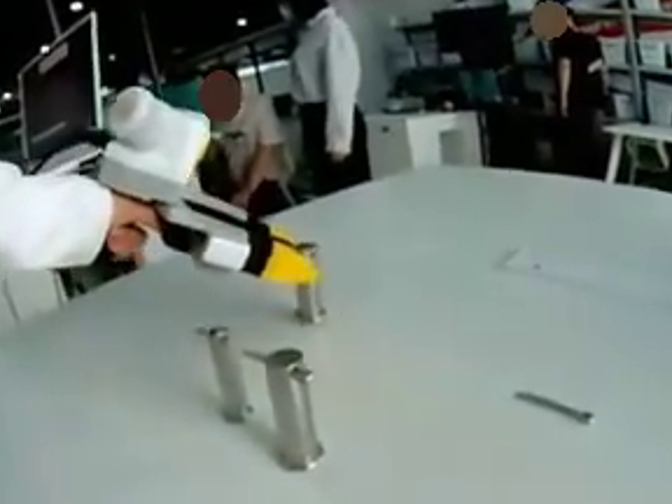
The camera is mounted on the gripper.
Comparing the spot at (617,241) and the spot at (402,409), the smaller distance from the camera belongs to the spot at (402,409).
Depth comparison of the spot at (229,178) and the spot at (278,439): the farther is the spot at (229,178).
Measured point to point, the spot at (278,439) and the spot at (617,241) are 0.51 m apart.
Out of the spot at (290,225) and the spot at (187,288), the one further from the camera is the spot at (290,225).
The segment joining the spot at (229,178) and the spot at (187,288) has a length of 1.87 m.
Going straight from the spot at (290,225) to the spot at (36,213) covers 0.50 m.
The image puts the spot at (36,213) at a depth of 0.30 m.
